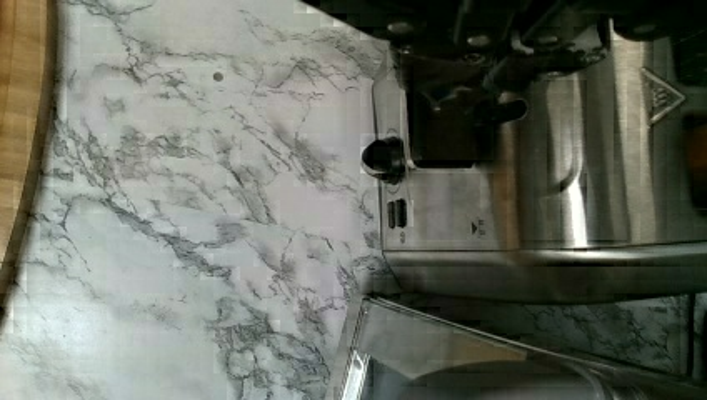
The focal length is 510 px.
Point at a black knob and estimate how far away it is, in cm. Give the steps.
Pixel: (384, 154)
Edge pixels: (383, 139), (383, 180)
Span in pixels = 180 − 139 = 41 px
True span ≈ 2.4 cm
Distance from the camera = focal length × true span / span in pixels = 510 × 2.4 / 41 = 29.9 cm
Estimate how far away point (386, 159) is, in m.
0.290
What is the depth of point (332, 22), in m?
0.356
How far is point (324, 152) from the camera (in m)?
0.346
